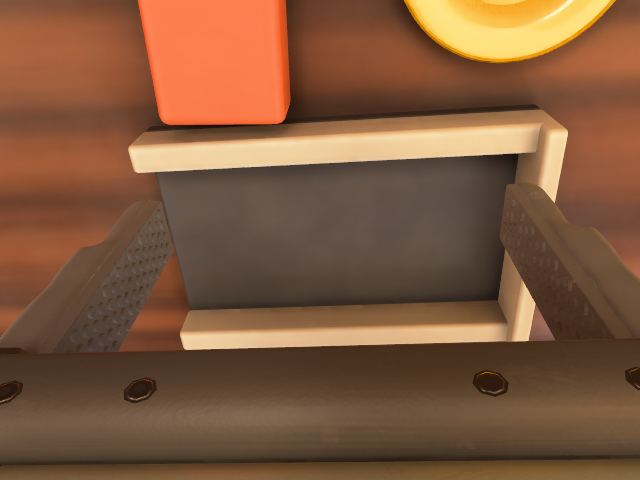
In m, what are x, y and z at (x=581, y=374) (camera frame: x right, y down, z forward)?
(0.037, 0.019, 0.069)

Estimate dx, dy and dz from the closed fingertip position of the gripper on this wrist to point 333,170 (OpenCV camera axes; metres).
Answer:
(0.002, -0.024, 0.057)

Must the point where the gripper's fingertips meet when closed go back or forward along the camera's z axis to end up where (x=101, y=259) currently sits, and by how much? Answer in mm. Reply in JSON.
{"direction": "back", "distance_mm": 34}

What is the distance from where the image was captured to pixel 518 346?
0.245 feet

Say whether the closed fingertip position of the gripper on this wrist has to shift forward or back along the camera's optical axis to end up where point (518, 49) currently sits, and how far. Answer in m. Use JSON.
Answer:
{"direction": "forward", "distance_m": 0.024}

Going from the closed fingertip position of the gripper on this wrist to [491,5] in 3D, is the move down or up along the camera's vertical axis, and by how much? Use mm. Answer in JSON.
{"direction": "up", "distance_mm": 82}

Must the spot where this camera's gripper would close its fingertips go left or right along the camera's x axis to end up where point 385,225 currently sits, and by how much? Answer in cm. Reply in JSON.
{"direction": "right", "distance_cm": 2.7}

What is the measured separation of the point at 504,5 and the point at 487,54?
0.019 m

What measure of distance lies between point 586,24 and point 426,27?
5.9cm

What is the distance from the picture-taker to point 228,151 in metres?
0.197

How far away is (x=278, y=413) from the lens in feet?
0.220

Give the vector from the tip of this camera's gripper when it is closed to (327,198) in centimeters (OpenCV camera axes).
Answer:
(0.0, -1.2, 6.4)

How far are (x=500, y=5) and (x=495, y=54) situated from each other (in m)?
0.018

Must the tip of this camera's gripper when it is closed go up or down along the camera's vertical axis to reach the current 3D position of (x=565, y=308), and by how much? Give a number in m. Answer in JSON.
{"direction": "down", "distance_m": 0.023}

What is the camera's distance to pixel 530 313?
22.2 cm

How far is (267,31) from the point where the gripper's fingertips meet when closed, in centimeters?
7.1

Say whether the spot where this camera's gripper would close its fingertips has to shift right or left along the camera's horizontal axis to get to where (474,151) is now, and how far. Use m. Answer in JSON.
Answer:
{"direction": "right", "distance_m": 0.057}

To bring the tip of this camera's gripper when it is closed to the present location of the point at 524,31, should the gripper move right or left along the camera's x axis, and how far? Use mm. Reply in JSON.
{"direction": "right", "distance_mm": 73}

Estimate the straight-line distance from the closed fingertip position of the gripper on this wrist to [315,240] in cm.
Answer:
7.7

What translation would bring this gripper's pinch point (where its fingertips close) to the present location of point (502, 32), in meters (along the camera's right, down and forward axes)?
(0.065, -0.071, 0.021)
